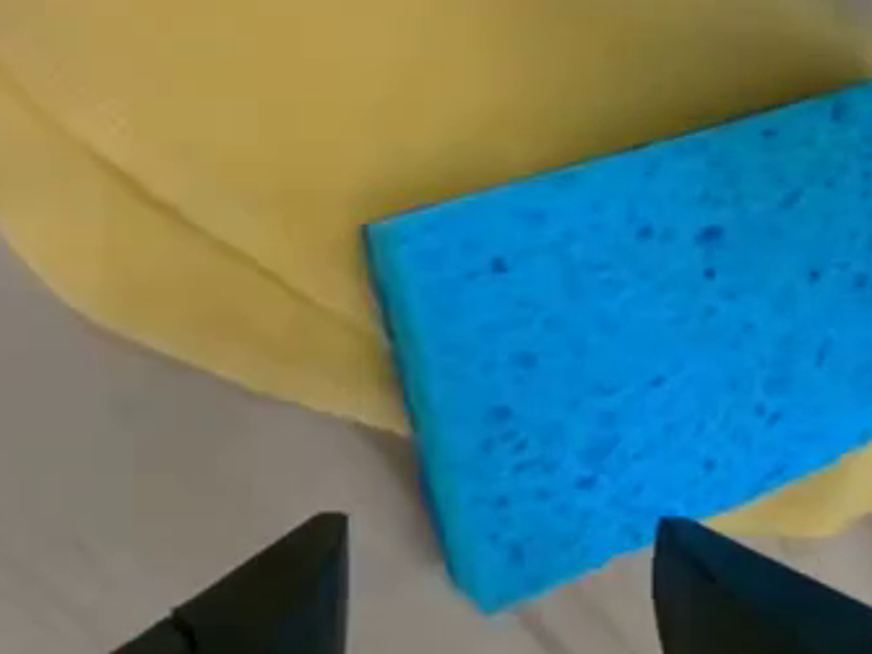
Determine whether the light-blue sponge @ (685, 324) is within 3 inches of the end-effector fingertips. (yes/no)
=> yes
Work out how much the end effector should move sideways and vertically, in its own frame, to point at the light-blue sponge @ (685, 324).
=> right: 1.2 inches, up: 0.8 inches
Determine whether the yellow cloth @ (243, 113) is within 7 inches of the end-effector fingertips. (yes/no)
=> yes
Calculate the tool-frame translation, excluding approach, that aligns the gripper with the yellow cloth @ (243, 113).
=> left: 1.4 inches, up: 2.1 inches
